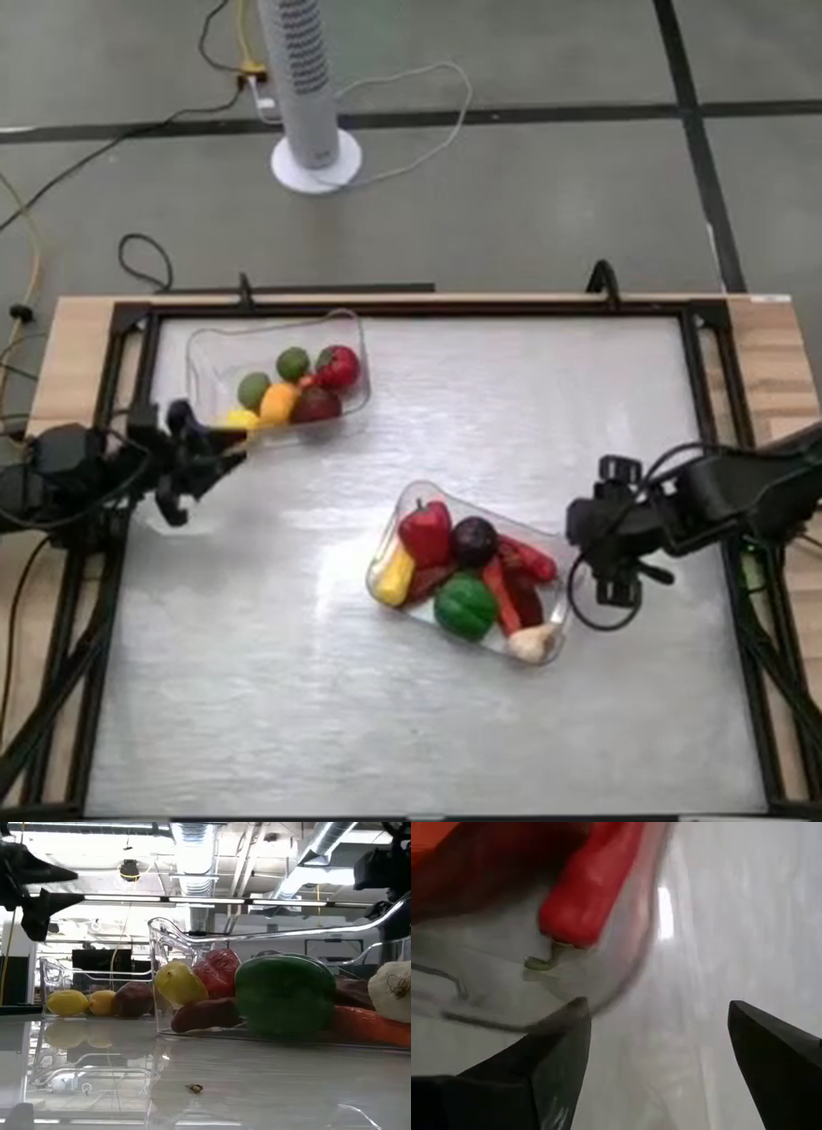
In the wrist camera view, aligning the jaws with the red chili near 595,873 takes a move of 2.8 centimeters left and 4.5 centimeters up.
